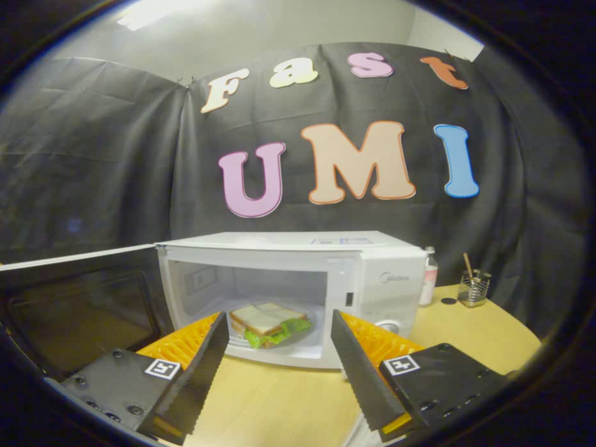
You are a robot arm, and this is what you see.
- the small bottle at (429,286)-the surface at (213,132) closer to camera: the small bottle at (429,286)
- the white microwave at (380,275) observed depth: 220 millimeters
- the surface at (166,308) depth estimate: 286 millimeters
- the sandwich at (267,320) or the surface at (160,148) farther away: the surface at (160,148)
